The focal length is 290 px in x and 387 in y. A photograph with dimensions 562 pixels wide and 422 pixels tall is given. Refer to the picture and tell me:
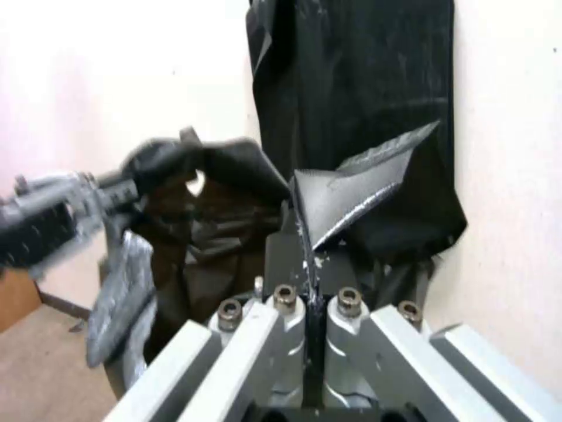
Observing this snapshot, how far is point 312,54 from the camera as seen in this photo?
1.279 feet

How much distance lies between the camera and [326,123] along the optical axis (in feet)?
1.358

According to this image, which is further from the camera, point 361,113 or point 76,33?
point 76,33

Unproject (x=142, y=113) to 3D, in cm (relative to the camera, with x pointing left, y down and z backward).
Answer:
(32.5, -17.4, -67.1)

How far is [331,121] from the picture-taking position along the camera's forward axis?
410 mm

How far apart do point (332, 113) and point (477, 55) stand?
184 millimetres

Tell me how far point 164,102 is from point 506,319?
711 millimetres

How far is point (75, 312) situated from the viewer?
112.2 centimetres

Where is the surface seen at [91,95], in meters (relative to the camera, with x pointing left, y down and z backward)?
(0.492, -0.228, -0.738)

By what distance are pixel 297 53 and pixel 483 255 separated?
1.176 ft

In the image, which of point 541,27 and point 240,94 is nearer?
point 541,27

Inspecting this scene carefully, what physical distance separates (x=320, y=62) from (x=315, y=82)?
0.070 feet

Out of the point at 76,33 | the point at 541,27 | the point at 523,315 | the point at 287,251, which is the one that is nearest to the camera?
the point at 287,251

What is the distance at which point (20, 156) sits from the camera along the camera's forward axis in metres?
1.041

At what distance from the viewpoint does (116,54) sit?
2.110 feet

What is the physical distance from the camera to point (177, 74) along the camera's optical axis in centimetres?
57.9

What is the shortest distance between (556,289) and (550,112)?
19.3cm

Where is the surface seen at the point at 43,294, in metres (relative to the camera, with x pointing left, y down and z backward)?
(1.017, 0.266, -1.216)

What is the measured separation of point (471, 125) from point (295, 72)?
0.802 feet

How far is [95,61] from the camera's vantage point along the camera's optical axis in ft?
2.249

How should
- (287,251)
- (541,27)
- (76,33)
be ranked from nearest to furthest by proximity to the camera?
(287,251), (541,27), (76,33)

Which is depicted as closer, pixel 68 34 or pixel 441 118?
pixel 441 118

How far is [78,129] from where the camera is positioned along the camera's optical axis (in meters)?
0.819
